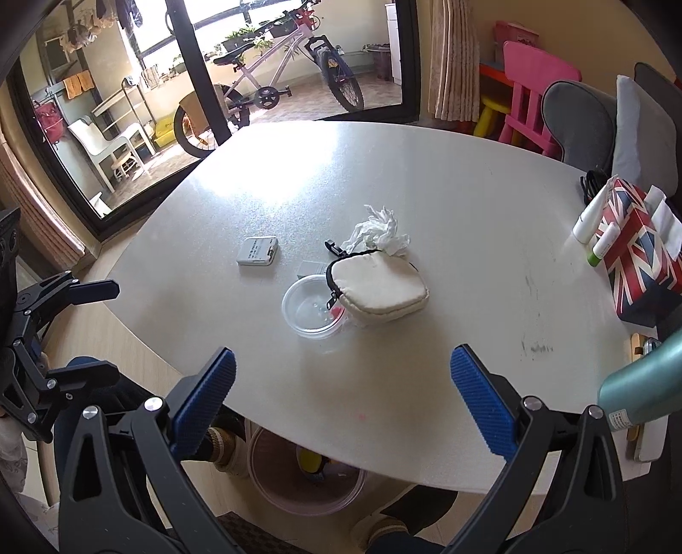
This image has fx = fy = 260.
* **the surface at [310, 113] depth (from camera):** 164 centimetres
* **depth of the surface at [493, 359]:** 20 centimetres
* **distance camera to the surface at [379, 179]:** 36 centimetres
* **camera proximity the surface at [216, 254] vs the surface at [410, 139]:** the surface at [216, 254]
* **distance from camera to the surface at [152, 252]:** 35 centimetres
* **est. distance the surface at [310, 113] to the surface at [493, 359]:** 195 centimetres
